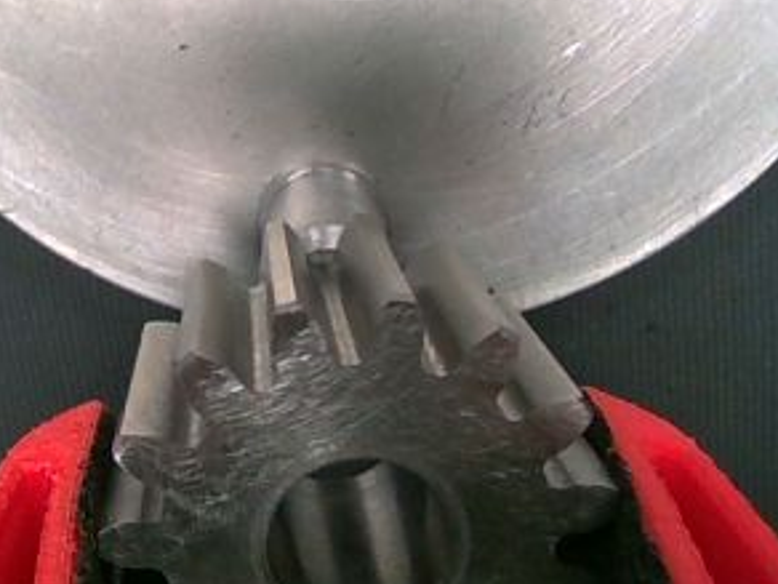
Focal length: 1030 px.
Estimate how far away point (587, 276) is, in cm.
12.9
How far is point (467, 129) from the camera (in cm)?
12.5
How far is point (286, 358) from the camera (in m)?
0.078
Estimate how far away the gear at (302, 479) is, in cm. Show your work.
Physical span ~ 3.6 cm
Edge pixels: (124, 424), (552, 556)
Span in the image = sqrt((552 - 124)**2 + (556 - 424)**2) = 448 px
Distance = focal length * physical span / span in the image = 1030 * 3.6 / 448 = 8.3 cm
